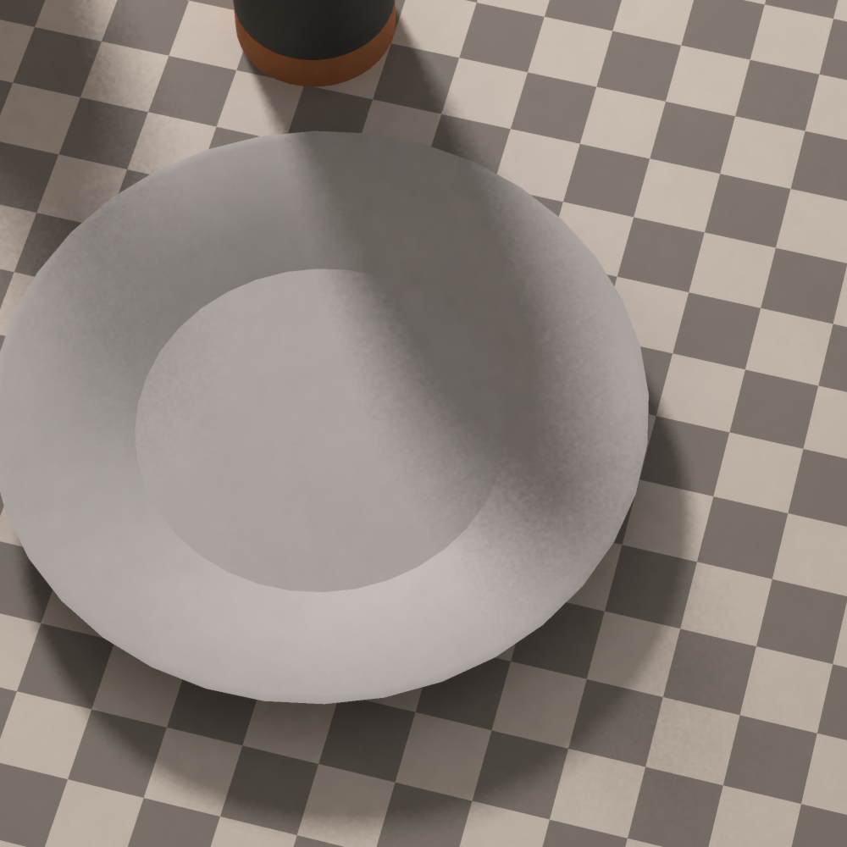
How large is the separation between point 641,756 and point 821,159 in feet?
0.715

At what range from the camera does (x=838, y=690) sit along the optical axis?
100.3 cm

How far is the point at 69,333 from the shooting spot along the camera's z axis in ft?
3.442

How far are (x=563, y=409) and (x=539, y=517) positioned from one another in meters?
0.038

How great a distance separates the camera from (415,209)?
1.072m

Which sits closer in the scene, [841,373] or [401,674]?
[401,674]

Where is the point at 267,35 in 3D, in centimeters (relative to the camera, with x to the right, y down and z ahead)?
(-5.0, -12.4, 109.3)

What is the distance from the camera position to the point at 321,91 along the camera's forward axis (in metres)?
1.109

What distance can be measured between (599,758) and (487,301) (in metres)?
0.154

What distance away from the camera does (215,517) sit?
1.028m

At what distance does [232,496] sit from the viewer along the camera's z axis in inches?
40.60

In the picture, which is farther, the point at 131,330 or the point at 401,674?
the point at 131,330

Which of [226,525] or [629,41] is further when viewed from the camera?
[629,41]

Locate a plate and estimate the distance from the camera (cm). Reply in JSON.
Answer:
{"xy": [320, 417], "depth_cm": 104.5}

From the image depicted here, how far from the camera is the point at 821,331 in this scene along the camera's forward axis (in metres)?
1.064

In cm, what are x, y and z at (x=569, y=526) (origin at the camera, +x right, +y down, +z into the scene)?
(4.3, 3.1, 101.4)

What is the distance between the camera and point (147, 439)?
1.041 metres

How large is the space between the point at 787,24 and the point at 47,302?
263 millimetres
